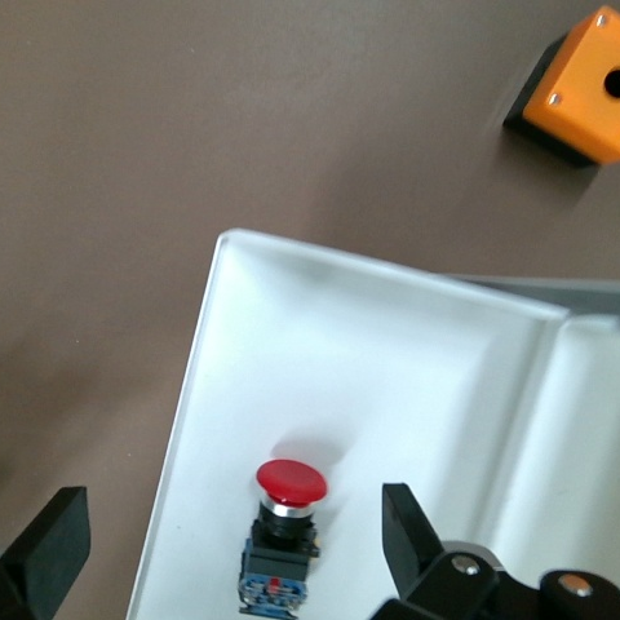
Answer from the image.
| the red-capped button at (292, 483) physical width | 3.5 centimeters |
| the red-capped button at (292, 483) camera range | 25.7 centimeters |
